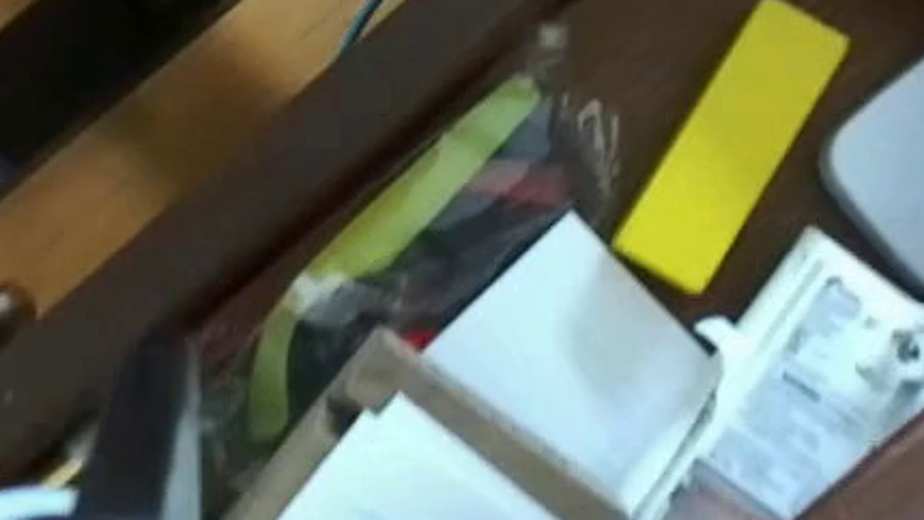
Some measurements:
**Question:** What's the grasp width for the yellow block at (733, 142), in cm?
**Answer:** Approximately 3.0 centimeters.

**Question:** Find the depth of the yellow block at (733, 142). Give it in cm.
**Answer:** Roughly 44.4 centimeters.

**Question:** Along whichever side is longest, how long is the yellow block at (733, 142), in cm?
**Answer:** About 8.7 centimeters.

